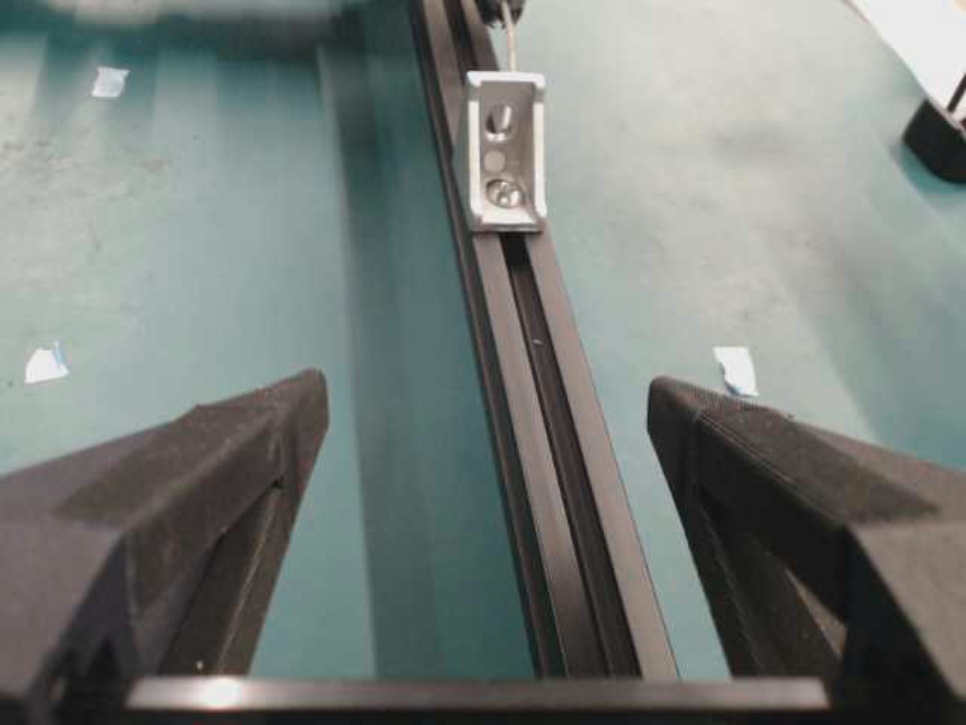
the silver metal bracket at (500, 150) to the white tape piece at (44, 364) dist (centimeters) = 12.4
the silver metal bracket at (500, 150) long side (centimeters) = 3.8
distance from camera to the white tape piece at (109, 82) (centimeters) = 31.4
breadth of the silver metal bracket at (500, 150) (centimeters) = 2.2
